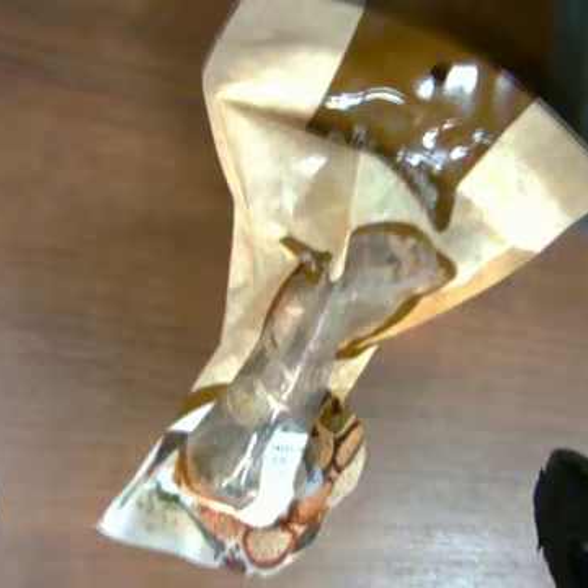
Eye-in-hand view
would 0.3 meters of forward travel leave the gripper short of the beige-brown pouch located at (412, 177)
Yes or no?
no
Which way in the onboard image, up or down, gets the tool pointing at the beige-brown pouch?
up
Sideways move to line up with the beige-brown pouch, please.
right 0.049 meters
